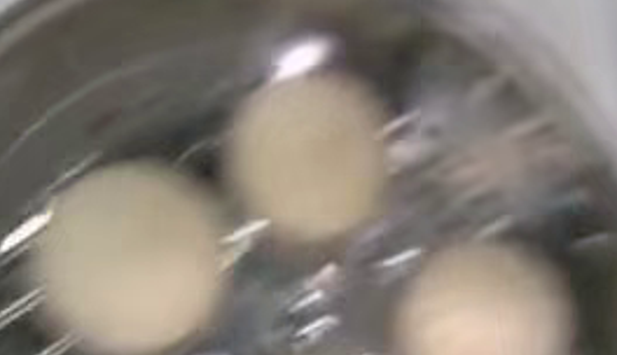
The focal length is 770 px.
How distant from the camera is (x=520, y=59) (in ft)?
1.10

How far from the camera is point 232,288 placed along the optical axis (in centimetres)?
34.0

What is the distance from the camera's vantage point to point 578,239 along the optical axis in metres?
0.31

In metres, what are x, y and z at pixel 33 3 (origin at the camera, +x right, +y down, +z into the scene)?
(-0.099, -0.064, 0.302)

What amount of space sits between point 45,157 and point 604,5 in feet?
1.66

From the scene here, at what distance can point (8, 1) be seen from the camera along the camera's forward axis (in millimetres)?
553

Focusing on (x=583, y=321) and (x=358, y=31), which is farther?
(x=358, y=31)

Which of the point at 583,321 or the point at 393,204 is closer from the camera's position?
the point at 583,321

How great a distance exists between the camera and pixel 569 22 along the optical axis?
2.107 ft

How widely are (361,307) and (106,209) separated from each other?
118mm

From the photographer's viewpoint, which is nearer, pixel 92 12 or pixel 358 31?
pixel 92 12

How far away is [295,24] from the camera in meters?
0.37

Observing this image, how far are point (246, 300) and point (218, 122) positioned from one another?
0.09 metres

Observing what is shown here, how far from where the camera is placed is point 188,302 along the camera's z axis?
0.30 meters

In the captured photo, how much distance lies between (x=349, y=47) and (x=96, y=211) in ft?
0.47

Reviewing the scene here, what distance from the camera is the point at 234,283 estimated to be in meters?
0.34

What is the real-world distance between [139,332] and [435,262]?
0.410ft

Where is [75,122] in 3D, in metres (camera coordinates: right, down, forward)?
(-0.101, -0.024, 0.360)

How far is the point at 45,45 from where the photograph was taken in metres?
0.31

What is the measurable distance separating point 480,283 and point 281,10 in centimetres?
15.4

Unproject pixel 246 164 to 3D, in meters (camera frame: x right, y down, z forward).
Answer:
(-0.025, -0.005, 0.336)
